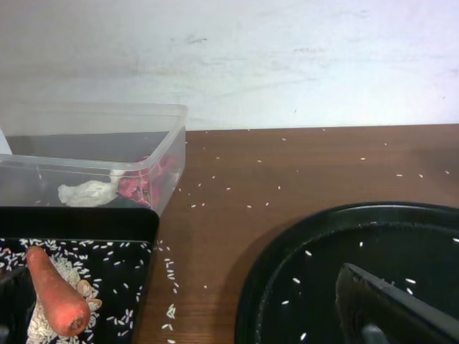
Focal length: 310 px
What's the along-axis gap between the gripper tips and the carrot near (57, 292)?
~0.109 meters

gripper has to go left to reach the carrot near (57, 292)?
Yes

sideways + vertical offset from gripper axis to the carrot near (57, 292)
Left 0.104 meters, down 0.123 meters

